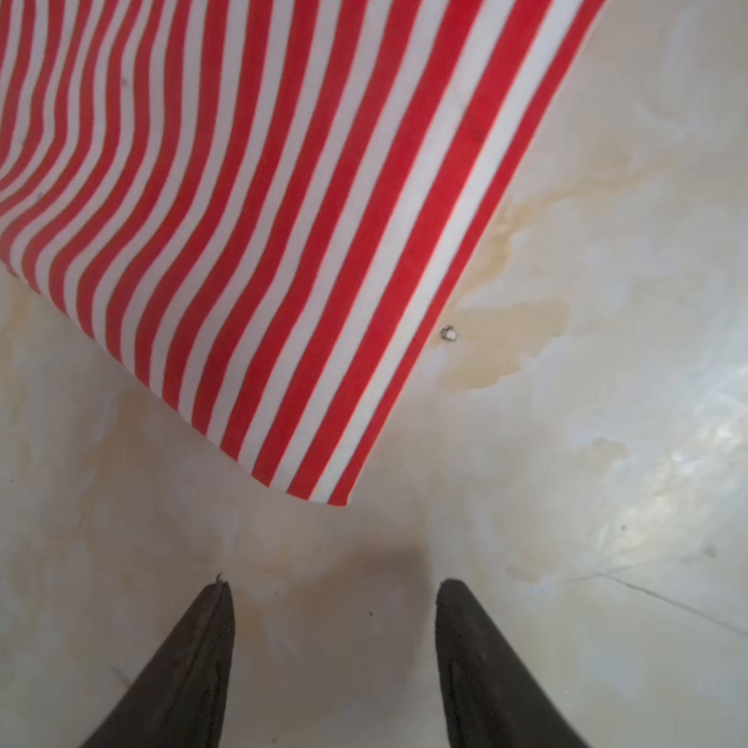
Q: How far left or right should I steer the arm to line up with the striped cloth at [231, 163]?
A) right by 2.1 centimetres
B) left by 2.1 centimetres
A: B) left by 2.1 centimetres
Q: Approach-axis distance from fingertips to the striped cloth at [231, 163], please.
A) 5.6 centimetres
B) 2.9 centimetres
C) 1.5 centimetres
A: A) 5.6 centimetres
